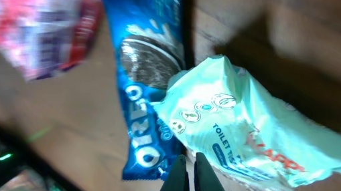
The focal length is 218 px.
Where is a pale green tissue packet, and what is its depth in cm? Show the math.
Position in the image: (254, 147)
Endpoints: (169, 78), (320, 180)
Size in pixels = sqrt((320 - 169)^2 + (180 - 78)^2) = 182 px
True size: about 10.6 cm
Depth = focal length * true size / size in pixels = 218 * 10.6 / 182 = 12.7 cm
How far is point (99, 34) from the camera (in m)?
0.206
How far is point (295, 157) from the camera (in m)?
0.117
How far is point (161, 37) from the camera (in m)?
0.136
